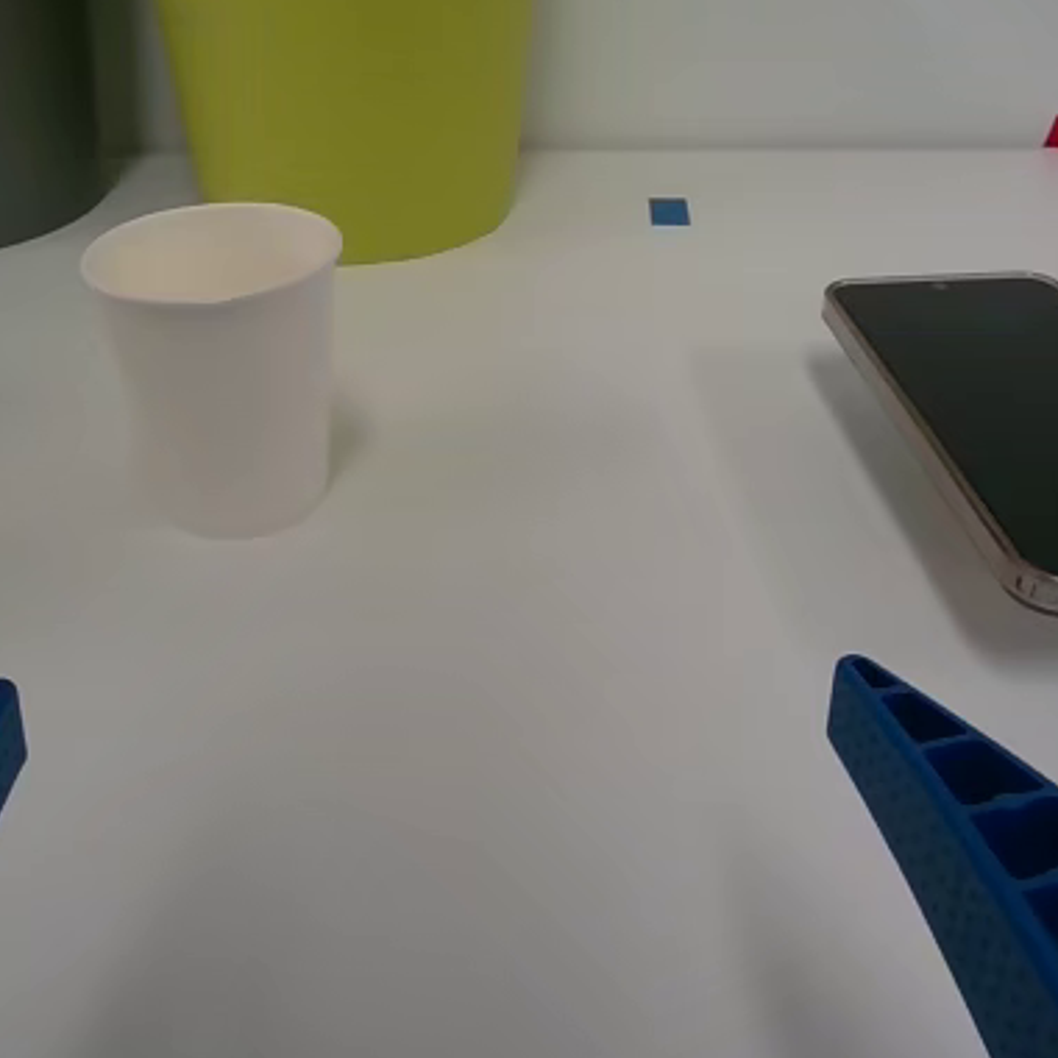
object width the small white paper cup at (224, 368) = 0.060 metres
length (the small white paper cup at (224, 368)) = 0.100 metres
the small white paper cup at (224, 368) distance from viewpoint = 0.288 metres
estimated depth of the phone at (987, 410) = 0.301 metres
